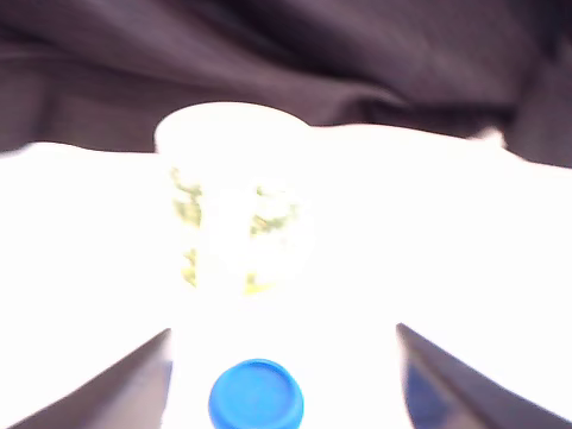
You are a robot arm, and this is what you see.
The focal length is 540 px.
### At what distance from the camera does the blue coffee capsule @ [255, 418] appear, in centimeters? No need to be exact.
Roughly 16 centimeters from the viewpoint.

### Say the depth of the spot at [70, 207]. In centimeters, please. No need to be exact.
Somewhere near 35 centimeters.

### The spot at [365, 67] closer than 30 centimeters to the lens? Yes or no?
no

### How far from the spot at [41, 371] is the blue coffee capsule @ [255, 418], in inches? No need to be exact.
They're about 5 inches apart.

